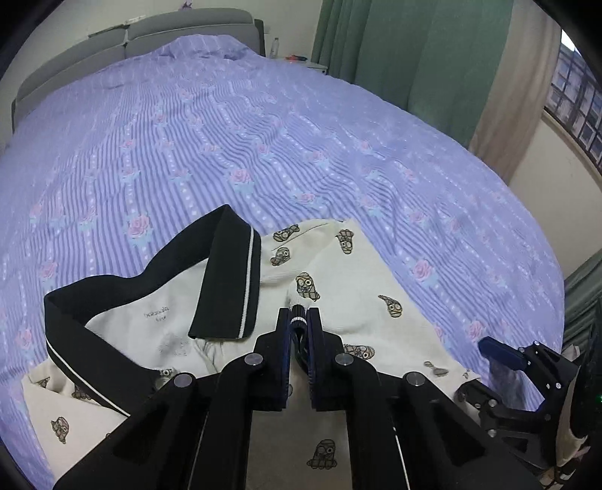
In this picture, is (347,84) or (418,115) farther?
(418,115)

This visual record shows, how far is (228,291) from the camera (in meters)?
0.137

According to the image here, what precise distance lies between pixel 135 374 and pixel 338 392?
10.7 centimetres

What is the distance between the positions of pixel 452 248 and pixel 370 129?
0.811ft

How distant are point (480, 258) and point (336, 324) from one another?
8.85 inches

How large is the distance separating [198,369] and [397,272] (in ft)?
0.560

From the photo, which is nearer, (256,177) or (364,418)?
(364,418)

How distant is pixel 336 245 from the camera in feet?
0.578

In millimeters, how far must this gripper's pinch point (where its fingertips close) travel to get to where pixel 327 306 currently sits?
24

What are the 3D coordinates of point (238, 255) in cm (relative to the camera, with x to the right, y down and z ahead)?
(-3.9, -0.1, 15.1)

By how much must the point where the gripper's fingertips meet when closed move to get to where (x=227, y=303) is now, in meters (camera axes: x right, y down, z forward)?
(-0.042, -0.006, 0.003)

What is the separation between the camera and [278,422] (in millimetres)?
110

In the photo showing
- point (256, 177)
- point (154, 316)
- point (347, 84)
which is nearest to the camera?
point (154, 316)

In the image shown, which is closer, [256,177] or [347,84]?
[256,177]

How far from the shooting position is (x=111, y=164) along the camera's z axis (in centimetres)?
19.4

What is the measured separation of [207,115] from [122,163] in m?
0.155

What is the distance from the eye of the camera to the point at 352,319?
14.0cm

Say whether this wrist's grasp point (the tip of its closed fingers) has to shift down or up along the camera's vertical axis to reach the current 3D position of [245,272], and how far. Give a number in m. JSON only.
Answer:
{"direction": "up", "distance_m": 0.024}

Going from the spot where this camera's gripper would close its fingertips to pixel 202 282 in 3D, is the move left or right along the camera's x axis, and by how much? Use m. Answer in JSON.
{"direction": "left", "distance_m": 0.058}

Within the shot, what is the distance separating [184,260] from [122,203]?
0.337ft

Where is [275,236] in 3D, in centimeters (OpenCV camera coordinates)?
(-1.7, -1.6, 17.9)

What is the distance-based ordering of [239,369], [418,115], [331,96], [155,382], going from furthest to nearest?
[418,115], [331,96], [155,382], [239,369]

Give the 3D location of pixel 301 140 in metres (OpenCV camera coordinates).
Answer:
(0.005, -0.151, 0.275)

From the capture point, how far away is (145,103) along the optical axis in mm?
317

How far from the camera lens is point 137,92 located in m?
0.390

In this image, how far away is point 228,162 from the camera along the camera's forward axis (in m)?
0.224

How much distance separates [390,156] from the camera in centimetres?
29.6
